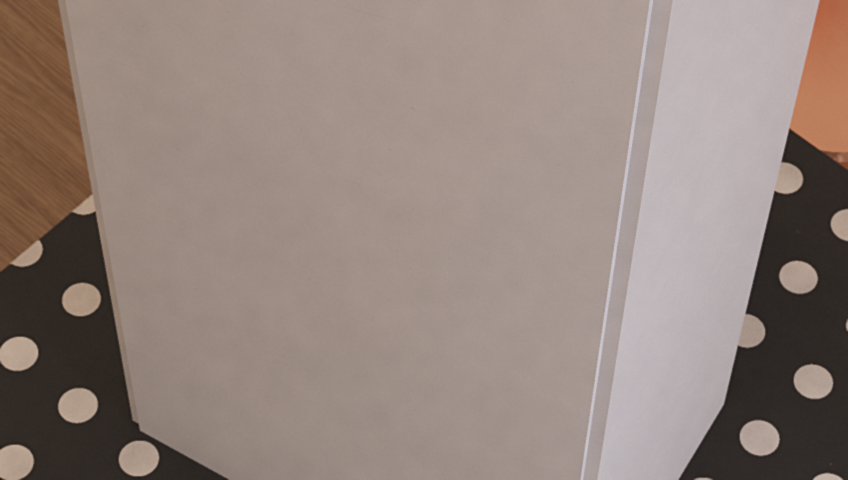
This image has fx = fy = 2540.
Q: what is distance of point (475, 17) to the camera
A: 1.03 m
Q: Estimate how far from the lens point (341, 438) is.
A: 1.42 m
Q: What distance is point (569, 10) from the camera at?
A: 0.99 m
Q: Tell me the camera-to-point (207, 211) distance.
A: 1.30 m
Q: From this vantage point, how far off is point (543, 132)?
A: 1.07 m
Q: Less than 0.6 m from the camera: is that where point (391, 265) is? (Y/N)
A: N
